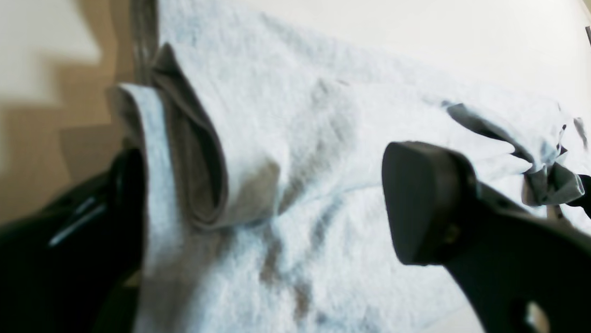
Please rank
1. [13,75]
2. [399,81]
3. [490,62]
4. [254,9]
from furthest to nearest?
[490,62] > [399,81] > [254,9] > [13,75]

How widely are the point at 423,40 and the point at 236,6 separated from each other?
0.491 ft

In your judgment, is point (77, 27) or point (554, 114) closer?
point (77, 27)

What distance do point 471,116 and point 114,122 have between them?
0.821 ft

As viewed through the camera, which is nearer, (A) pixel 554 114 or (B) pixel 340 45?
(B) pixel 340 45

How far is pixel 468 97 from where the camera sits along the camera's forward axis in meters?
0.25

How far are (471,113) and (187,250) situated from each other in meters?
0.24

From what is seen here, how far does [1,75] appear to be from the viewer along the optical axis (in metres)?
0.09

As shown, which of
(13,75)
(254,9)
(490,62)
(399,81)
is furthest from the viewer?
(490,62)

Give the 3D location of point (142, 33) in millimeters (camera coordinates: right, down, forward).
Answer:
(-54, -47, 103)

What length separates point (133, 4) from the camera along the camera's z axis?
0.11 meters

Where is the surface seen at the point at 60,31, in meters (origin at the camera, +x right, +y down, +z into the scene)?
(-0.078, -0.045, 0.095)

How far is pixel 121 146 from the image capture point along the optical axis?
0.10 metres

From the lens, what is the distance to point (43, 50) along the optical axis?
0.301 feet

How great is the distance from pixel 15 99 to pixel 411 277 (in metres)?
0.19

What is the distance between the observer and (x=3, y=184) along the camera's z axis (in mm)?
86

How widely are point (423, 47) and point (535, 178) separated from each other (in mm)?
221

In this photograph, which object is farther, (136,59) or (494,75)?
(494,75)

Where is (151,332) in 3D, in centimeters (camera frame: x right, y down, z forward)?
(-4.4, 5.0, 8.6)

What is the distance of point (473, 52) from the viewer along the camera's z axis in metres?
0.26

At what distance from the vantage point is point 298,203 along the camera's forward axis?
0.399 feet

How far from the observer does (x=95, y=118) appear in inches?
3.94

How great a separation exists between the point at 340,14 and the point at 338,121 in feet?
0.23
